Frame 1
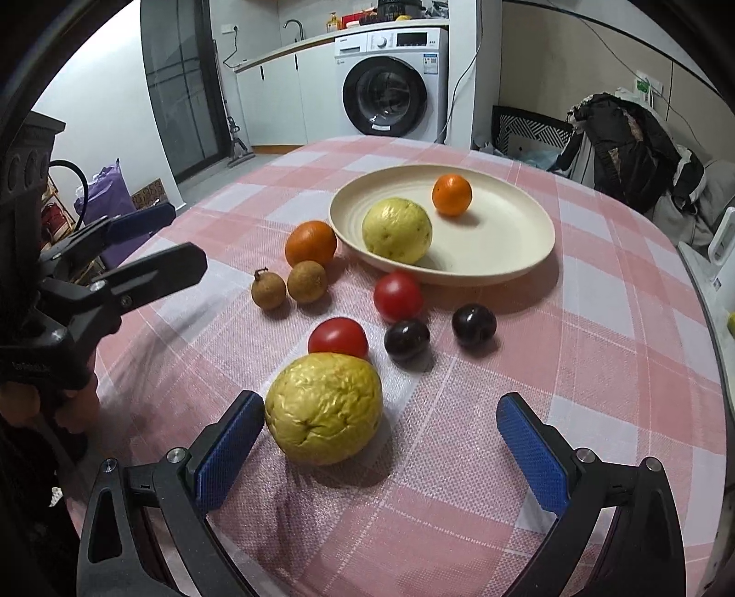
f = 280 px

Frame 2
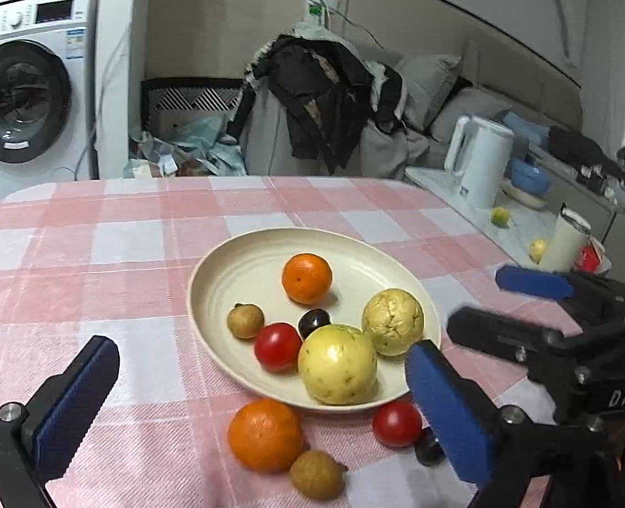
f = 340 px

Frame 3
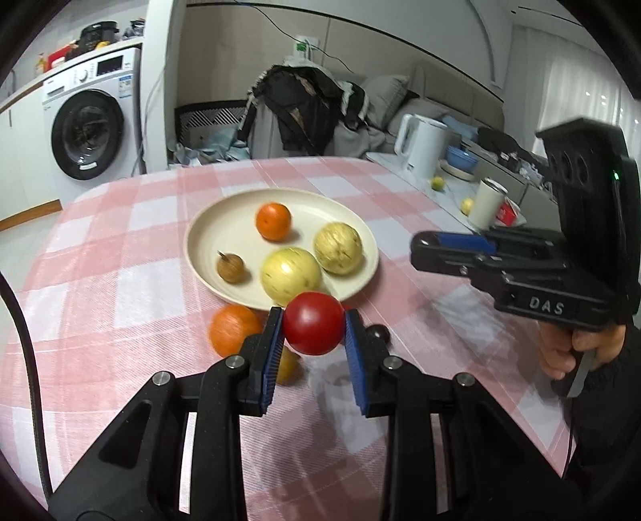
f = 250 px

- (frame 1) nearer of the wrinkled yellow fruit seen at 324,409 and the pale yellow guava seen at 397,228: the wrinkled yellow fruit
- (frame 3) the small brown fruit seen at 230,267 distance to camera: 21 cm
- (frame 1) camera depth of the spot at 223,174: 187 cm
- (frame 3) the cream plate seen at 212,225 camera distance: 27 cm
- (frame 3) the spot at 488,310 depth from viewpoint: 24 cm
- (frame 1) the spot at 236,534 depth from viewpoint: 9 cm
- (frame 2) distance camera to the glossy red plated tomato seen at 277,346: 21 cm
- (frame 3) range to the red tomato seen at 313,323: 11 cm
